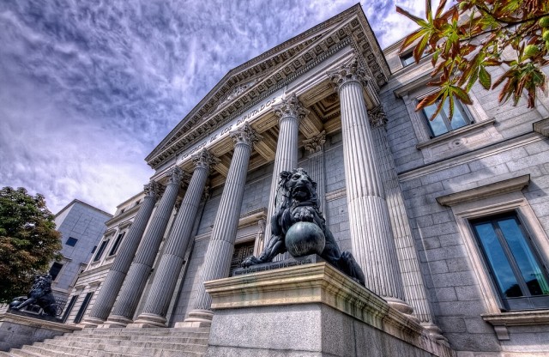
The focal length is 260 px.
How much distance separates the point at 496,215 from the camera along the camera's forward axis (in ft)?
23.7

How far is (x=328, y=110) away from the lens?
1333 cm

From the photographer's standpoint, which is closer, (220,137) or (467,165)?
(467,165)

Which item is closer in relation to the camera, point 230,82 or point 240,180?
point 240,180

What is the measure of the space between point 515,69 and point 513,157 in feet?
22.4

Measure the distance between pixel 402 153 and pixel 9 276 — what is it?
2184cm

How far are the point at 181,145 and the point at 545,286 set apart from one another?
17329 millimetres

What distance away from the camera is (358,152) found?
7691 mm

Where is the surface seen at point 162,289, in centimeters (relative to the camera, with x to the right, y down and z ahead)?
(-460, 457, 1079)

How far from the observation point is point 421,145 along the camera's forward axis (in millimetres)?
9484

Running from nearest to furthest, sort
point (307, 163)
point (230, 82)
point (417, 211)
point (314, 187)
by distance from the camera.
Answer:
point (314, 187) < point (417, 211) < point (307, 163) < point (230, 82)

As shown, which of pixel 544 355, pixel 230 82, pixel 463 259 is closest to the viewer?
pixel 544 355

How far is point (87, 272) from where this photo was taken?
23.2 meters

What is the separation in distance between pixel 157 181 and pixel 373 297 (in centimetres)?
1722

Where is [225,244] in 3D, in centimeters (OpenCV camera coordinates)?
(-179, 238, 951)

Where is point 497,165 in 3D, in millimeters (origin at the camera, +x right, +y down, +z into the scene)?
(6543, -389, 7680)

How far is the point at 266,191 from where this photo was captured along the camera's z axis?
48.7 feet

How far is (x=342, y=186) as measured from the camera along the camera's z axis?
36.8ft

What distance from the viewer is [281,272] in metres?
3.06

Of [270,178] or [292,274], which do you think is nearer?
[292,274]

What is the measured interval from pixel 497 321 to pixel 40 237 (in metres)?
23.8

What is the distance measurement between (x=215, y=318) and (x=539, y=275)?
7.43 meters

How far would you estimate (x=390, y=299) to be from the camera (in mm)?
5434
